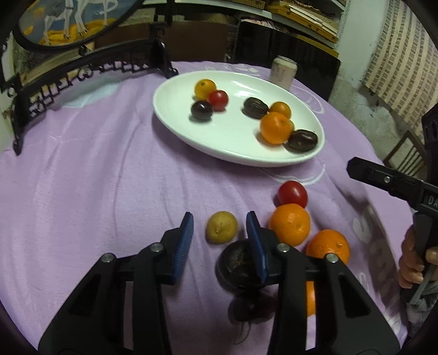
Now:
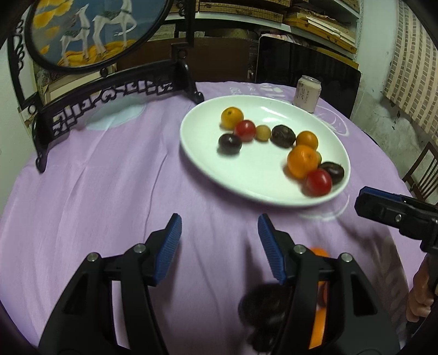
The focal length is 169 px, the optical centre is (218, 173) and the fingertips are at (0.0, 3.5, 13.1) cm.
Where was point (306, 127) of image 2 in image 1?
[279, 99]
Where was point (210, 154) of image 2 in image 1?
[183, 120]
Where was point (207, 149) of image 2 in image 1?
[180, 117]
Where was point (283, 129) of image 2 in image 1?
[256, 101]
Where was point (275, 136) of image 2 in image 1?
[248, 107]
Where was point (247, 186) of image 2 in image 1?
[218, 146]
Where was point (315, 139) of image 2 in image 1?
[288, 109]
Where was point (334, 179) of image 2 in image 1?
[307, 144]
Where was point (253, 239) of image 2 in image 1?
[226, 199]
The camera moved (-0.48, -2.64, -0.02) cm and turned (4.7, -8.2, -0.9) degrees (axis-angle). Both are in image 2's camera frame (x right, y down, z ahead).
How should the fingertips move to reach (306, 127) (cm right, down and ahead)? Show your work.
Match in image 1: (279, 99)
Lens distortion: too large to triangulate
Depth by eye ~ 28.1 cm
Right of the camera ~ 16.7 cm
Down from the camera ~ -8.7 cm
From the fingertips = (right, down, depth) - fingertips = (16.7, -8.7, 28.1) - (0.0, 3.5, 13.1) = (16.7, -12.2, 15.0) cm
Between the fingers? no
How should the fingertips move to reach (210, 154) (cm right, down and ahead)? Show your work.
Match in image 1: (183, 120)
Lens distortion: too large to triangulate
Depth by eye ~ 22.0 cm
Right of the camera = (x - centre x) * depth / focal length = (210 - 218) * 22.0 / 169 = -1.0 cm
Down from the camera = (y - centre y) * depth / focal length = (154 - 173) * 22.0 / 169 = -2.5 cm
From the fingertips = (right, down, depth) - fingertips = (-1.0, -2.5, 22.0) - (0.0, 3.5, 13.1) = (-1.0, -6.0, 8.9) cm
Between the fingers? no
